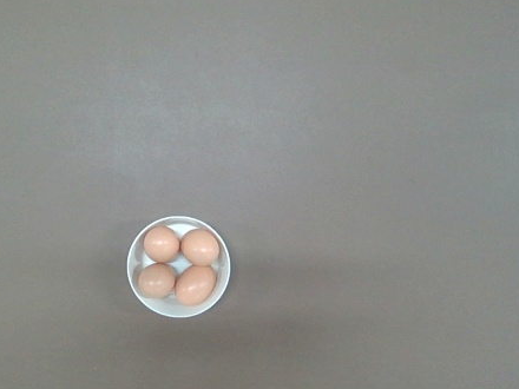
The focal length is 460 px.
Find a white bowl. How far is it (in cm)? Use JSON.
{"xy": [169, 307], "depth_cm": 53.7}
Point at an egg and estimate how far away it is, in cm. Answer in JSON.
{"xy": [195, 285], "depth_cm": 52.9}
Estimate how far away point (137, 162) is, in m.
0.556
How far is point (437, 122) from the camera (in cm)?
54.8
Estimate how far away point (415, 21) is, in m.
0.532
